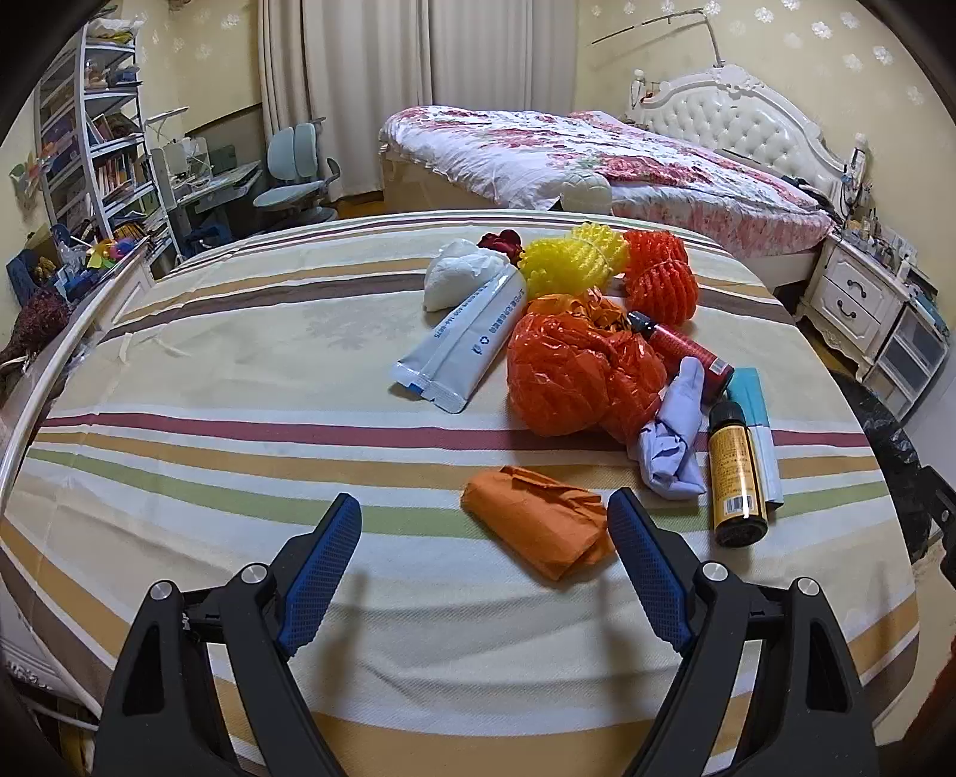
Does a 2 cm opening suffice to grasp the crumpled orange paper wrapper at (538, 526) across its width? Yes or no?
no
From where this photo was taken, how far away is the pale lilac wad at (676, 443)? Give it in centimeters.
around 13.7 cm
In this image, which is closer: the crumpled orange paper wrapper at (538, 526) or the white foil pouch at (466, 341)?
the crumpled orange paper wrapper
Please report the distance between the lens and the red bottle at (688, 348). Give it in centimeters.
around 17.6 cm
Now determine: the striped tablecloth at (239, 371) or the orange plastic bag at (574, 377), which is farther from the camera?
the striped tablecloth
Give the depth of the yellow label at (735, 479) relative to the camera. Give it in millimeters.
around 121 mm
